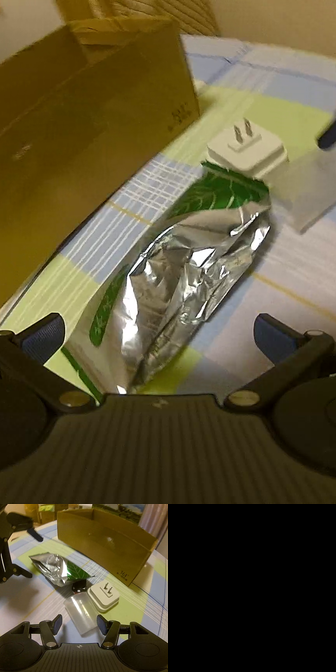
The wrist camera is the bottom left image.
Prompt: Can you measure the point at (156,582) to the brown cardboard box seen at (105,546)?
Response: 248 mm

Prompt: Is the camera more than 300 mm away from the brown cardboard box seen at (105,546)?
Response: no

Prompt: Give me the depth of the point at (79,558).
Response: 307 mm

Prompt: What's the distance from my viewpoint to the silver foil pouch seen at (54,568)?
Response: 220 mm

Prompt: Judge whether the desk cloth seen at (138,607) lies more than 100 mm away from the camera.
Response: yes

